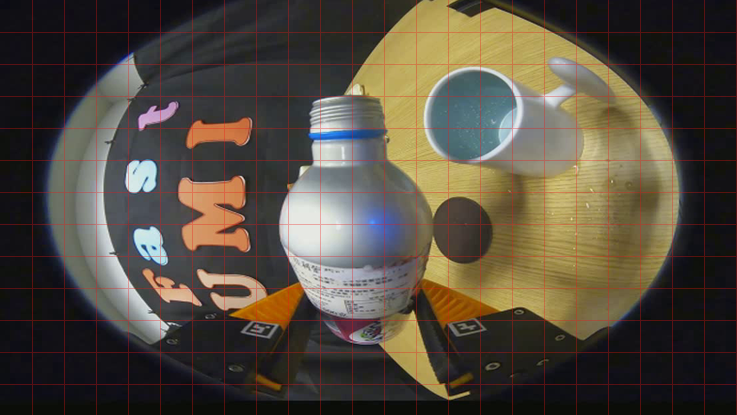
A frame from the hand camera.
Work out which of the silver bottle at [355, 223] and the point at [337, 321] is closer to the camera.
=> silver bottle at [355, 223]
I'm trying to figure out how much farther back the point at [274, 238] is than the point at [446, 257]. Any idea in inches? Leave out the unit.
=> 18.3
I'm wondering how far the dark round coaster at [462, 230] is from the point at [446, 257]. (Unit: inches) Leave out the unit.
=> 1.6
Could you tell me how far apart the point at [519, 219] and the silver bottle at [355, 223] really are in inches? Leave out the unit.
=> 5.4
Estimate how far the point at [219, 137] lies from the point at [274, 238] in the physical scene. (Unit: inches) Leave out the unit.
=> 17.2
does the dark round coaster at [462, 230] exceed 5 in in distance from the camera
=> yes
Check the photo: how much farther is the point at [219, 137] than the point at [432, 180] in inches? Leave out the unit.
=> 12.9
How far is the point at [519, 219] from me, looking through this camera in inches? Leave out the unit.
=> 5.4
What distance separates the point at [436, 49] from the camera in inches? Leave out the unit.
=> 7.2
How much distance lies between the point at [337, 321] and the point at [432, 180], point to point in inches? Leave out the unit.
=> 7.4
